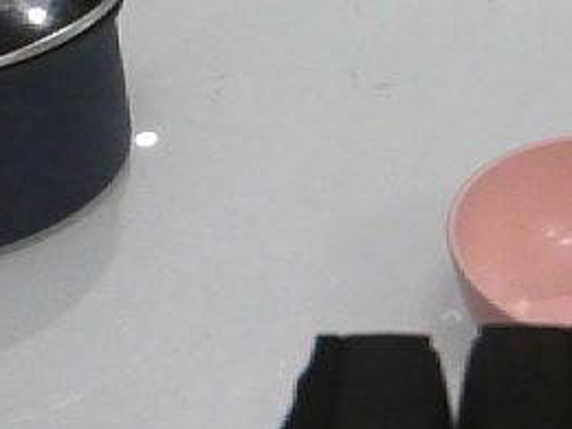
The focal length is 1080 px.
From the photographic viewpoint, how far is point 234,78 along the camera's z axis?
61.4 cm

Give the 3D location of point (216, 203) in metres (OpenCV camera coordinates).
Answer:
(-0.032, -0.005, 0.513)

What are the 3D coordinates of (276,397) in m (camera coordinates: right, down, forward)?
(-0.003, 0.066, 0.409)

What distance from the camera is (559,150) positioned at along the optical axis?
42.8 centimetres

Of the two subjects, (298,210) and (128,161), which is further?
(128,161)

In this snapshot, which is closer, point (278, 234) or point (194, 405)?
point (194, 405)

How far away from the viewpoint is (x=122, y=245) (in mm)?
492

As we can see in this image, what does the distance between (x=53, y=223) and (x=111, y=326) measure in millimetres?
72

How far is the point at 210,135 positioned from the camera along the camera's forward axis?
22.27 inches

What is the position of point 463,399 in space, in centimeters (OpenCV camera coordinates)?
(1.8, 1.9, 11.2)

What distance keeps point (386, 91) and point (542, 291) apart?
20.1 cm

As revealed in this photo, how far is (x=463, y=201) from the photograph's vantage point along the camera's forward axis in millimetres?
411

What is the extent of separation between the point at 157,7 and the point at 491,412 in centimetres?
62.5

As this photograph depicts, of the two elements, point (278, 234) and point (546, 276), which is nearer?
point (546, 276)

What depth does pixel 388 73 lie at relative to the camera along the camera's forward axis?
2.006 feet

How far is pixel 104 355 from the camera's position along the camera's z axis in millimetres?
433

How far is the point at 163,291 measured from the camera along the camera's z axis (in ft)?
1.52

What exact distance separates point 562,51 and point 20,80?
323mm

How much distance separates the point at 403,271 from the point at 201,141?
0.15 m

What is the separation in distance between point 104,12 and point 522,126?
0.22 m

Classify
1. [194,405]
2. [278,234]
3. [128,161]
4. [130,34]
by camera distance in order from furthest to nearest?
[130,34], [128,161], [278,234], [194,405]

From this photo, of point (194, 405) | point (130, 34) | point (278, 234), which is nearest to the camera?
point (194, 405)

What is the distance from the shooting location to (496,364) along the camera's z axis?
11.0 cm
